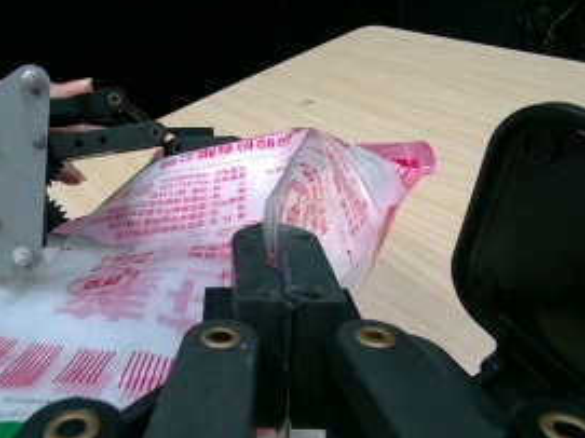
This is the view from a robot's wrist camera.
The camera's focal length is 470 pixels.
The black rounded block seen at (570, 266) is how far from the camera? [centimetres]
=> 13 centimetres.
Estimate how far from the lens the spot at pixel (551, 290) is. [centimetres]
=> 14 centimetres.
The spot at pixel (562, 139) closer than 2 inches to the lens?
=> No.
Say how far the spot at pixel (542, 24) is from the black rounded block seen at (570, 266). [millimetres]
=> 1877 millimetres.
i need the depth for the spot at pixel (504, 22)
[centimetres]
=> 143 centimetres.
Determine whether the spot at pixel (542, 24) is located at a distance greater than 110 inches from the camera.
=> No.
